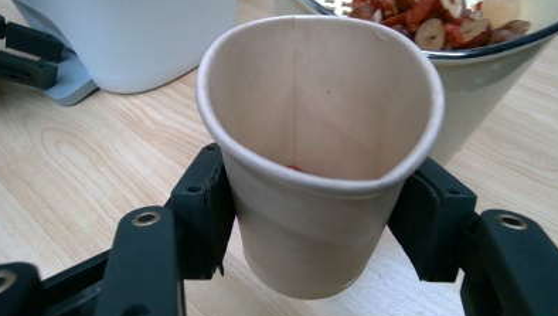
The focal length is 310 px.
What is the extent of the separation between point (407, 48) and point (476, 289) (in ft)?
0.196

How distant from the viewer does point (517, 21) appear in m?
0.131

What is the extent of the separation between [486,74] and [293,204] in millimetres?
114

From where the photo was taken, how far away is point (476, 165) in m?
0.243

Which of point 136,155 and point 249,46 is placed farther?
point 136,155

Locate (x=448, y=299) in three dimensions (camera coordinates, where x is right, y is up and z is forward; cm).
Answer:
(10.1, -8.5, 18.2)

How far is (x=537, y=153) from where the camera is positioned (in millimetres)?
252

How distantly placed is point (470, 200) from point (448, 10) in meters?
0.103

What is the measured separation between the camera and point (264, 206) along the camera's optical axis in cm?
7.0

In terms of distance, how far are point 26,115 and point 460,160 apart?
1.216ft

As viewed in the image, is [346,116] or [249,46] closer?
[249,46]

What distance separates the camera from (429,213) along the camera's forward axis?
7.4 cm

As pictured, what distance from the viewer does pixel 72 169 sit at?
23.5cm

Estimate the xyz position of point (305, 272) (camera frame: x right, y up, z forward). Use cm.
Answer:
(0.7, -3.2, 8.6)

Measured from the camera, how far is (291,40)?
0.310 ft

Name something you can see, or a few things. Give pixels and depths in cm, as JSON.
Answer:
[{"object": "paper cup", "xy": [317, 160], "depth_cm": 13.8}]

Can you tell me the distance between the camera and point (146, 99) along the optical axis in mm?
284

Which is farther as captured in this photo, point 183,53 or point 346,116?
point 183,53
